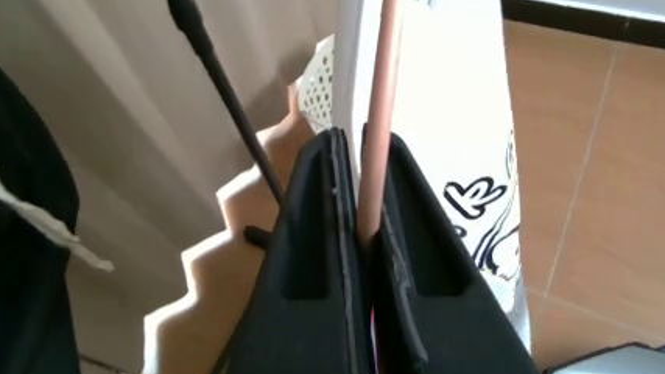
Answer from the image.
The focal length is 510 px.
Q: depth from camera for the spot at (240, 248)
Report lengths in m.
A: 1.309 metres
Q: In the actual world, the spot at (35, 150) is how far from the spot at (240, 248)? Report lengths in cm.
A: 80.6 centimetres
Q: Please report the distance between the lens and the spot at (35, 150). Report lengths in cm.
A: 53.2 centimetres
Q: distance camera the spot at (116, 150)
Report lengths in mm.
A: 903 millimetres
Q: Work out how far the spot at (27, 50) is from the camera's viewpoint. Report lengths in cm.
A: 69.1 centimetres
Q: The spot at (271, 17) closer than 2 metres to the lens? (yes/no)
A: yes
